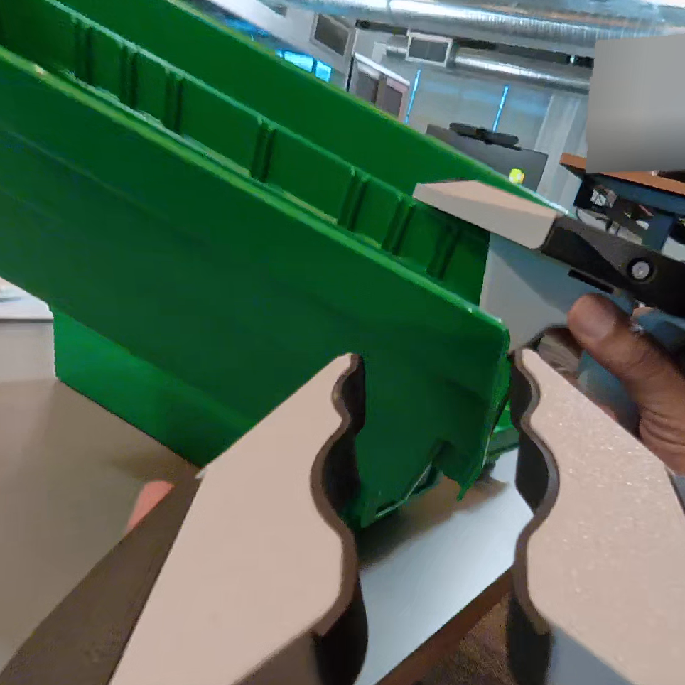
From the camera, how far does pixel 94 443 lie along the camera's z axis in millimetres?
391

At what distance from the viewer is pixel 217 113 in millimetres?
279

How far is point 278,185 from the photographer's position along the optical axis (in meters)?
0.28

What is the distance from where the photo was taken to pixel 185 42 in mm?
278

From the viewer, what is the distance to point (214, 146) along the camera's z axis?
286 mm

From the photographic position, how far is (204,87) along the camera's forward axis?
0.909 ft

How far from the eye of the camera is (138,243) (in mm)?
205

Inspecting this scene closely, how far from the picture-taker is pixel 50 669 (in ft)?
0.22
